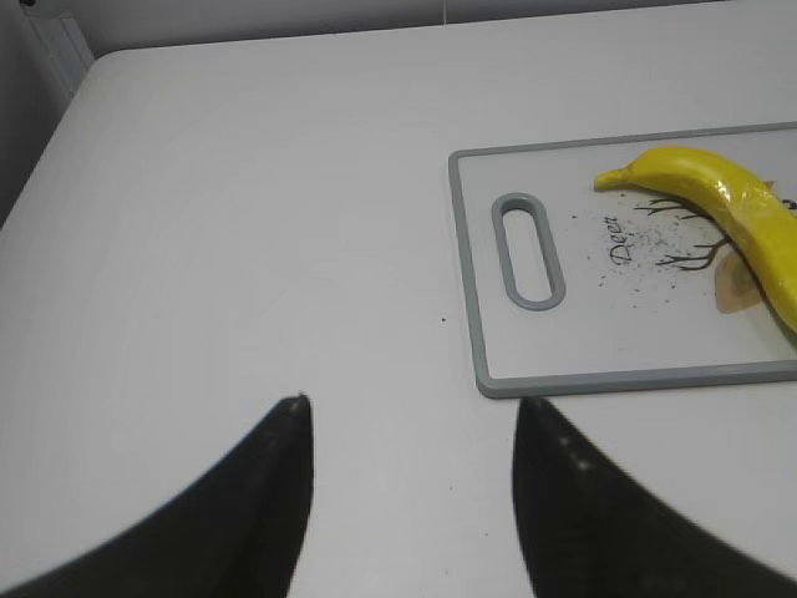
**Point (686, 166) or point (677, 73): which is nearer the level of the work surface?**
Point (677, 73).

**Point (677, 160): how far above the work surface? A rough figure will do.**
3 centimeters.

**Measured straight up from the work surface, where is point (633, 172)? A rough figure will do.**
2 centimeters.

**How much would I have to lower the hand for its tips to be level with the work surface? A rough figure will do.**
22 centimeters.

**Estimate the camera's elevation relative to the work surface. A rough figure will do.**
34 centimeters.

